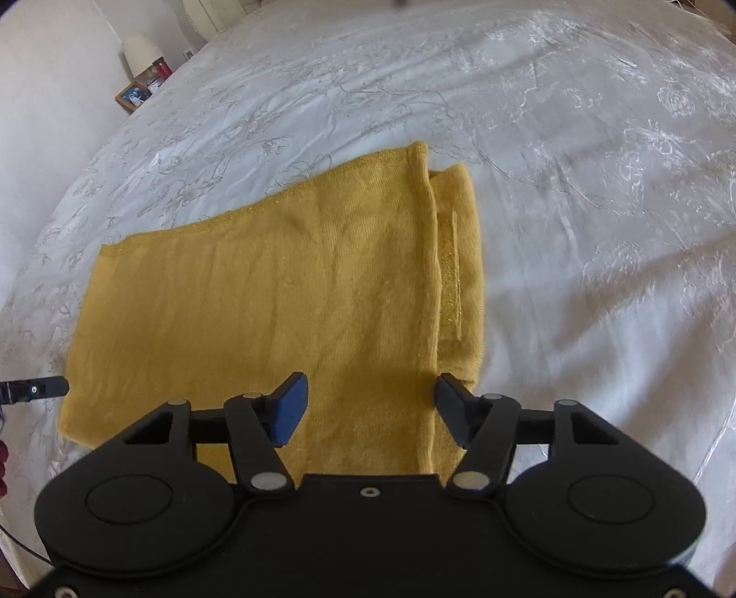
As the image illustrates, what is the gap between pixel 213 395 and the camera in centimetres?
19.5

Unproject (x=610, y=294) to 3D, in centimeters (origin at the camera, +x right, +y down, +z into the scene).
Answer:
(12.7, -0.5, 15.2)

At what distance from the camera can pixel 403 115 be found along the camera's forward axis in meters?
0.286

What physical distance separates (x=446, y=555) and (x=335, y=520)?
0.062ft

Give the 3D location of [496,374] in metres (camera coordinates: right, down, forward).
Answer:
(0.059, 0.035, 0.157)

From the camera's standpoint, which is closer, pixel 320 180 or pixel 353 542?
pixel 353 542

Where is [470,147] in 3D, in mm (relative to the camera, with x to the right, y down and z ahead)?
(73, -120, 236)

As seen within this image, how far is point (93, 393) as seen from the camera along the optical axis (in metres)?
0.239

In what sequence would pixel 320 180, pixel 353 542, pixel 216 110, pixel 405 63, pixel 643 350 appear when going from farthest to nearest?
pixel 216 110, pixel 405 63, pixel 320 180, pixel 643 350, pixel 353 542

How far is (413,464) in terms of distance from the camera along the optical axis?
142mm

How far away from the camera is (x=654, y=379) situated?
0.123 meters

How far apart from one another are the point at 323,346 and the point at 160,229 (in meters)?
0.279

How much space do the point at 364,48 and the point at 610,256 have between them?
503mm

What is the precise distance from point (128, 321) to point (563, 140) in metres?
0.415

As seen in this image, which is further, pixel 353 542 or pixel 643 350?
pixel 643 350

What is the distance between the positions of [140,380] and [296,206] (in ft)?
0.630

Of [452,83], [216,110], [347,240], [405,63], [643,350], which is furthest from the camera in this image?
[216,110]

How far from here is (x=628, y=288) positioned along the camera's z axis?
0.487 ft

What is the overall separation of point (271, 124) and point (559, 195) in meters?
0.335

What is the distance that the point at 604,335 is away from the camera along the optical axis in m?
0.144

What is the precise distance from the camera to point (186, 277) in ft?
0.862

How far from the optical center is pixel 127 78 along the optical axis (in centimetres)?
114.0

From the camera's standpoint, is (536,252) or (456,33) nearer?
(536,252)
